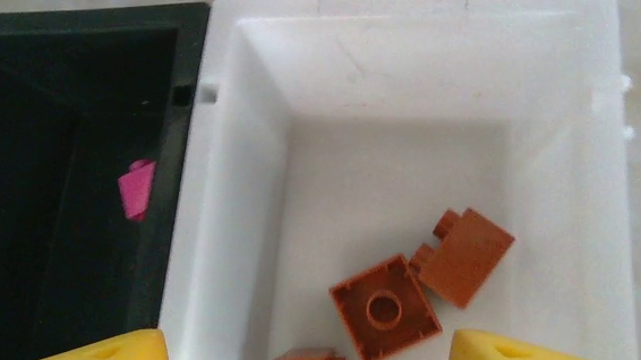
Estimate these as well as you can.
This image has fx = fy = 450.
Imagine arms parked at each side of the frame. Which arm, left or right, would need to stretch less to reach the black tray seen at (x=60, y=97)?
left
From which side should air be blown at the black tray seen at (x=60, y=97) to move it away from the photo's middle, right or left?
right
